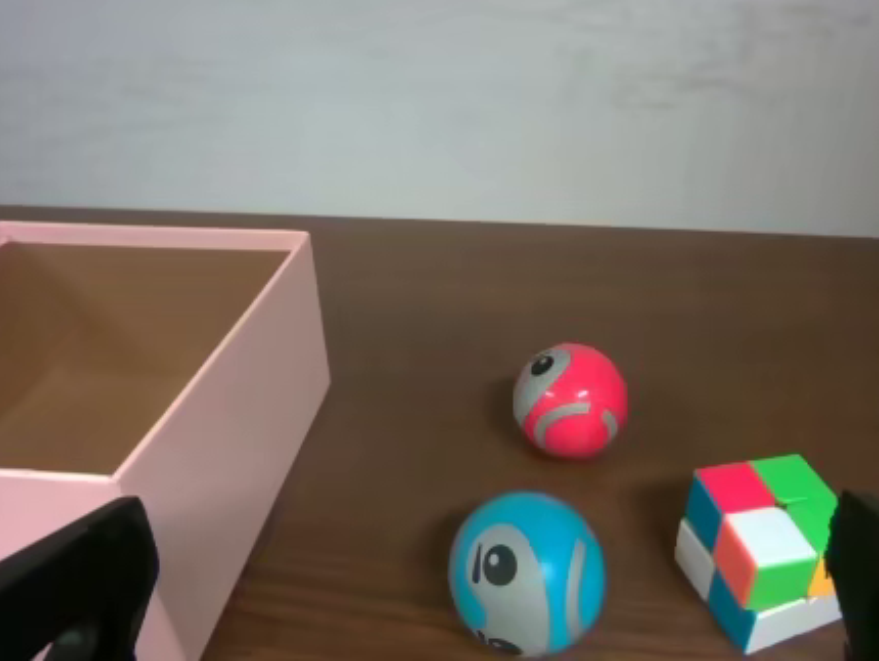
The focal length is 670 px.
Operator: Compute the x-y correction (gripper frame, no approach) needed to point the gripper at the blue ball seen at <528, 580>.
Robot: 18 millimetres to the right / 117 millimetres down.
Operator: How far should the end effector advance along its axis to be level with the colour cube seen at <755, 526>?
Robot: 120 millimetres.
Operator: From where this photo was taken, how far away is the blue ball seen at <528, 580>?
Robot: 231 millimetres.
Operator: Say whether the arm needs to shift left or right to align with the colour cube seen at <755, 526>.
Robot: Right.
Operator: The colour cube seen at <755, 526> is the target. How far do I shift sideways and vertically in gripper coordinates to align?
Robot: 106 millimetres to the right / 115 millimetres down.
